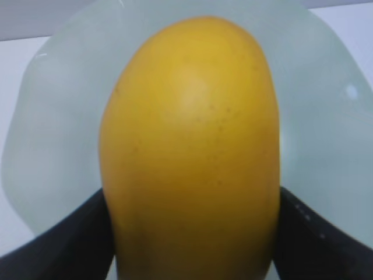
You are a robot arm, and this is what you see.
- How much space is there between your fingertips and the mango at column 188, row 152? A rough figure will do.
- The mango at column 188, row 152 is 5cm away.
